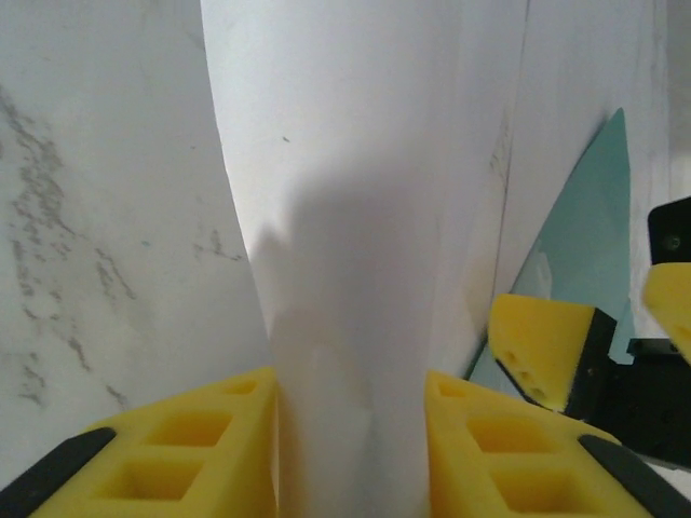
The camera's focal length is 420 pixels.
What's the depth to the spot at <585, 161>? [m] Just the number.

0.310

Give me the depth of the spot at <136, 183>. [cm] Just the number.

10.2

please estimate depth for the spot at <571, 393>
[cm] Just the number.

20.2

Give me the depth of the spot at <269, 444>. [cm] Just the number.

8.0

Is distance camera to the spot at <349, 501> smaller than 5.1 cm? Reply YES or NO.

NO

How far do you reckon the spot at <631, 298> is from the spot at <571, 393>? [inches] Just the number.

14.1

